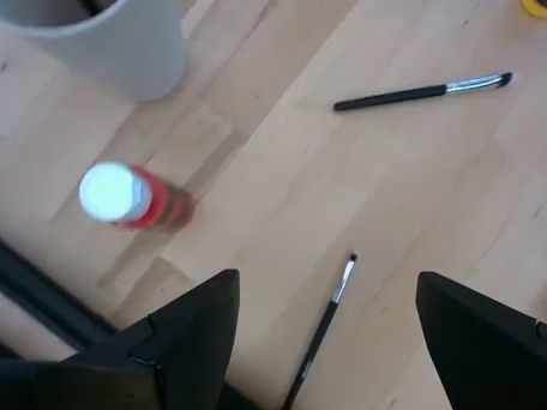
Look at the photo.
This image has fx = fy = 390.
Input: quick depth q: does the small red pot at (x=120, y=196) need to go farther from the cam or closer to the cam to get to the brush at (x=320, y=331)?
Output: Farther.
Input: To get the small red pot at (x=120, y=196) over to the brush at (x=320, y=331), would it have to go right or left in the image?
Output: Right.
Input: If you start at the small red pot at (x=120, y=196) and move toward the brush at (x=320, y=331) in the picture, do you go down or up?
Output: Down.
